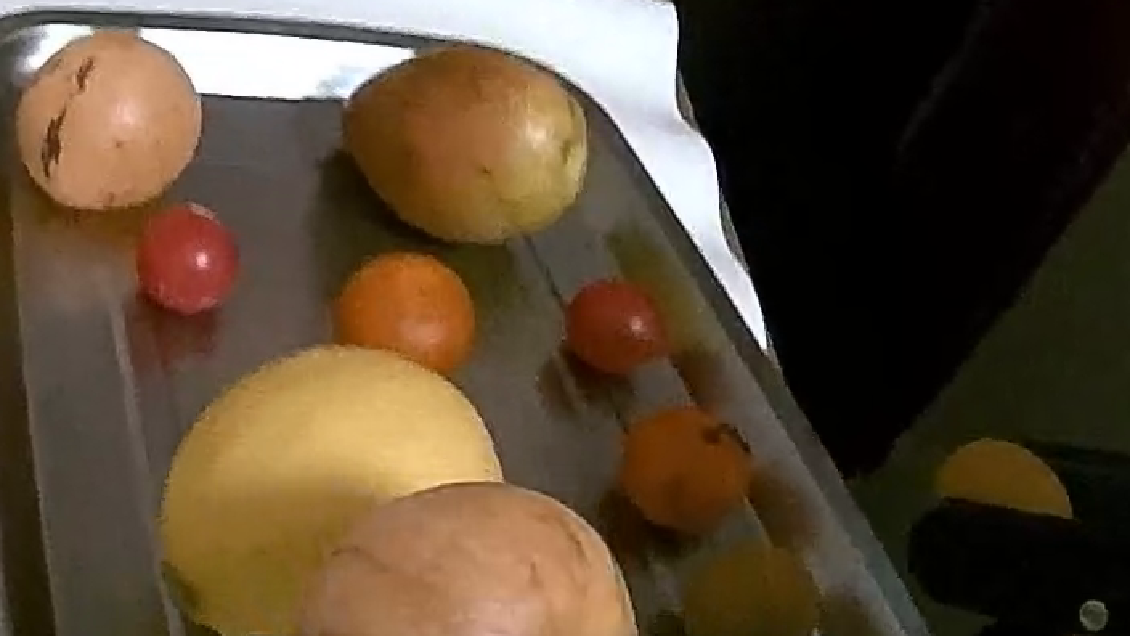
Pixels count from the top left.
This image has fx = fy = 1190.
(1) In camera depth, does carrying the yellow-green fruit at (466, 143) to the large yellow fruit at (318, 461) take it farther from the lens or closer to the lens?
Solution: Closer.
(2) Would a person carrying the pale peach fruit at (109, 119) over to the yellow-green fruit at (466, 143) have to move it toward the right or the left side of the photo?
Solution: Right.
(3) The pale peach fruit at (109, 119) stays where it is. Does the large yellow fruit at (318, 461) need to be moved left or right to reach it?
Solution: Left.
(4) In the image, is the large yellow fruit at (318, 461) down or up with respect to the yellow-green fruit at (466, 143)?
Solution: Down.
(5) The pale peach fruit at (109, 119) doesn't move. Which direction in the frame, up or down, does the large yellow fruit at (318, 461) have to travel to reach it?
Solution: Up.
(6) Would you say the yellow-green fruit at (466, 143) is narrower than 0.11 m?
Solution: Yep.
